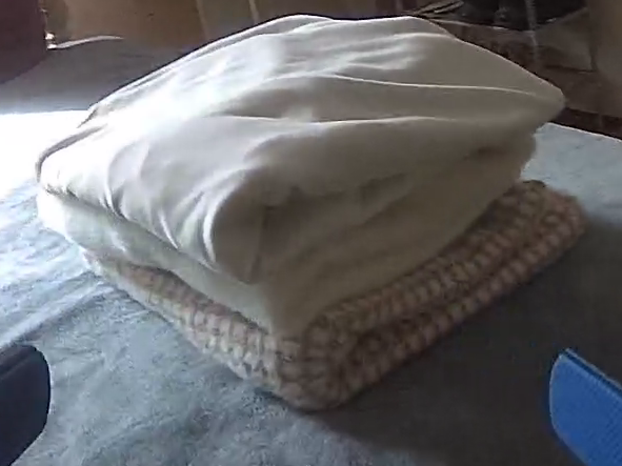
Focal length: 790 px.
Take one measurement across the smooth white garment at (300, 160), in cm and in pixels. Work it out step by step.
Real span ≈ 25.9 cm
Edges: (121, 260), (492, 54)
Apparent span = √((492 − 121)² + (260 − 54)²) = 424 px
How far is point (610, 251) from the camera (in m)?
0.51
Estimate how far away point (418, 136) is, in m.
0.39
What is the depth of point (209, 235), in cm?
33.0
